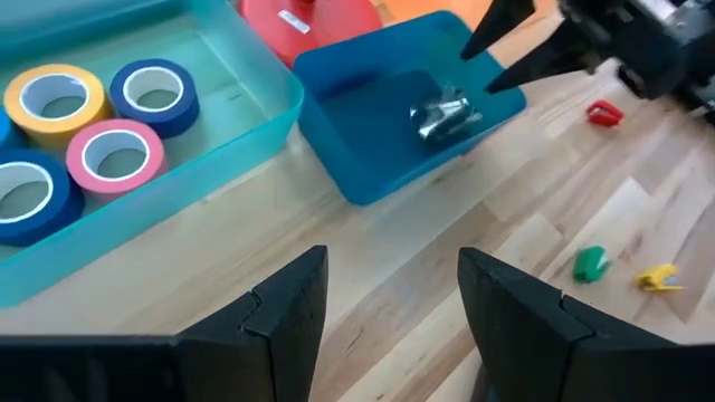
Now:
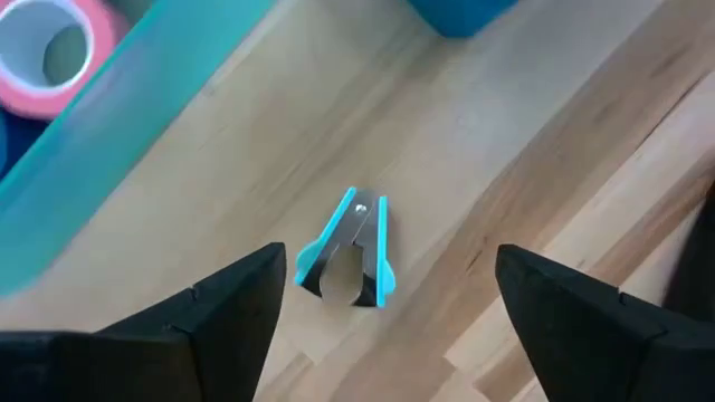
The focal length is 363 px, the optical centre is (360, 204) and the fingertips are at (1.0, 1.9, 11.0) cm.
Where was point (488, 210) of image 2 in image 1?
[365, 310]
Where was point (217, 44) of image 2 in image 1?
[221, 178]
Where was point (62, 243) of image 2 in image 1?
[55, 280]
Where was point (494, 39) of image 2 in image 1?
[380, 210]
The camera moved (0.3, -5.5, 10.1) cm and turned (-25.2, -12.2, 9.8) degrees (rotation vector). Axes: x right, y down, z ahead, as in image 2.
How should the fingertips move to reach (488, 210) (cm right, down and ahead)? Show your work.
Same point in image 1: (365, 310)
Lens distortion: small
Corrected for the turn = (365, 310) rotated by (25.2, 12.2, -9.8) degrees = (448, 139)
Parallax in y = 139 - 210 = -71 px
Pixels from centre = 139 - 204 = -65 px
Depth = (focal length * move down - pixels from centre * move ahead) / parallax = (363 * (-5.5) - (-65) * 10.1) / (-71) = (-1996.5 - (-656.5)) / (-71) = -1340 / (-71) = 18.9 cm
Right of the camera = (x - centre x) * depth / focal length = (488 - 360) * 18.9 / 363 = 6.7 cm
Down from the camera = (y - centre y) * depth / focal length = (210 - 204) * 18.9 / 363 = 0.3 cm
Offset = (right, down, depth) - fingertips = (6.7, 0.3, 18.9) - (1.0, 1.9, 11.0) = (5.7, -1.6, 7.9) cm
Between the fingers? no
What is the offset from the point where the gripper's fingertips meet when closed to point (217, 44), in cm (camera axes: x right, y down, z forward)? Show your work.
Same point in image 1: (221, 178)
Lens distortion: small
Corrected for the turn = (221, 178) rotated by (25.2, 12.2, -9.8) degrees = (277, 29)
Parallax in x = 277 - 217 = 60 px
Pixels from centre = 277 - 360 = -83 px
Depth = (focal length * move right - pixels from centre * move ahead) / parallax = (363 * 0.3 - (-83) * 10.1) / 60 = (108.9 - (-838.3)) / 60 = 947.2 / 60 = 15.8 cm
Right of the camera = (x - centre x) * depth / focal length = (217 - 360) * 15.8 / 363 = -6.2 cm
Down from the camera = (y - centre y) * depth / focal length = (44 - 204) * 15.8 / 363 = -7.0 cm
Offset = (right, down, depth) - fingertips = (-6.2, -7.0, 15.8) - (1.0, 1.9, 11.0) = (-7.2, -8.9, 4.8) cm
Between the fingers? no
